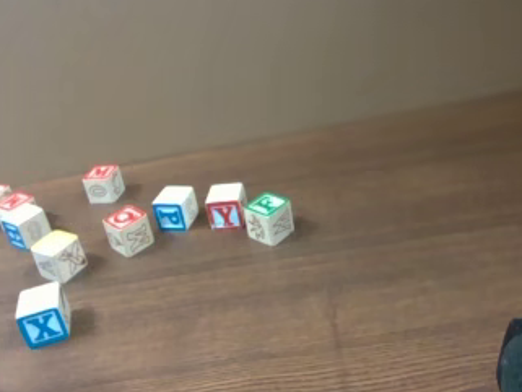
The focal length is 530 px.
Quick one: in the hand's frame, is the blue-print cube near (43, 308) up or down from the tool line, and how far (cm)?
18.1 cm down

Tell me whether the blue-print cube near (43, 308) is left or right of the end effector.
left

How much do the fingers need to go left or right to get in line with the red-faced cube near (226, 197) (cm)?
1.9 cm to the left

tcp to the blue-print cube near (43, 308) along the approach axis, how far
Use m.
about 0.214 m

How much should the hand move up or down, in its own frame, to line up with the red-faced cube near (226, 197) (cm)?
15.9 cm down

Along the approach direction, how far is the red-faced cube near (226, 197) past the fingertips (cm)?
about 33.2 cm

